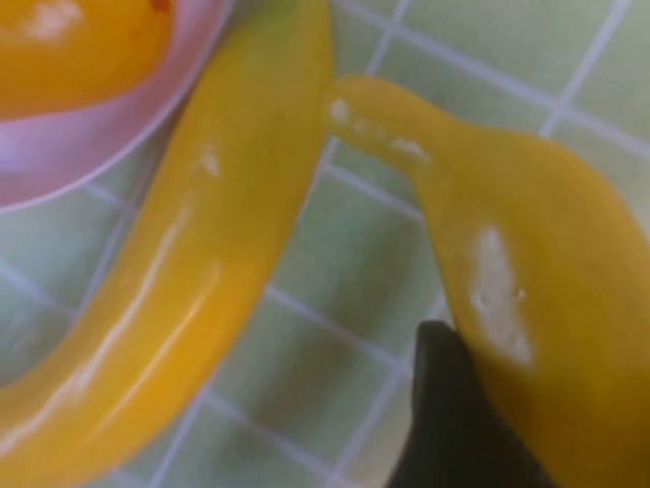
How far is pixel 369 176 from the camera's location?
0.588 ft

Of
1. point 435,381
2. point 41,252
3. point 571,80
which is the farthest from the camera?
point 41,252

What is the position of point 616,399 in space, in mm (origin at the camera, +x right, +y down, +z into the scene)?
(47, 23, 100)

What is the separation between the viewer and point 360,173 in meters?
0.180

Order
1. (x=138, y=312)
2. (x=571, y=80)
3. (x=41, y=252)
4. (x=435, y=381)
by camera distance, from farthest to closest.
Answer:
(x=41, y=252)
(x=571, y=80)
(x=138, y=312)
(x=435, y=381)

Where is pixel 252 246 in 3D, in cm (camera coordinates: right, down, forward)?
(-1.7, -0.3, 15.2)

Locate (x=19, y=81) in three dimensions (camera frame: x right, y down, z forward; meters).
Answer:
(-0.075, -0.044, 0.154)

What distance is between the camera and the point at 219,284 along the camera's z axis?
150 mm

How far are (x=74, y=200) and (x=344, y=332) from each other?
10.0 centimetres

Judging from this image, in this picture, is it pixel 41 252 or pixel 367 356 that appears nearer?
pixel 367 356

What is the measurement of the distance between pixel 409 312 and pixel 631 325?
8.3 cm

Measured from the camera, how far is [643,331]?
102 millimetres

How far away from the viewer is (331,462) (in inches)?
7.40

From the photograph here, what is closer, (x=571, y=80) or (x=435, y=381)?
(x=435, y=381)

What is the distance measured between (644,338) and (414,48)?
0.110 m

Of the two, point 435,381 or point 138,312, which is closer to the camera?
point 435,381

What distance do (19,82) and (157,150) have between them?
0.161 ft

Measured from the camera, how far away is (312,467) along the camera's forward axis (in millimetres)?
190

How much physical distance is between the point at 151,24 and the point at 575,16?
0.116 metres

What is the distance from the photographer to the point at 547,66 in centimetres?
17.3

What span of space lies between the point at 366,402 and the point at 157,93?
0.350 feet

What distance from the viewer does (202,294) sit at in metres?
0.149

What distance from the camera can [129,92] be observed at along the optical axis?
0.170 m
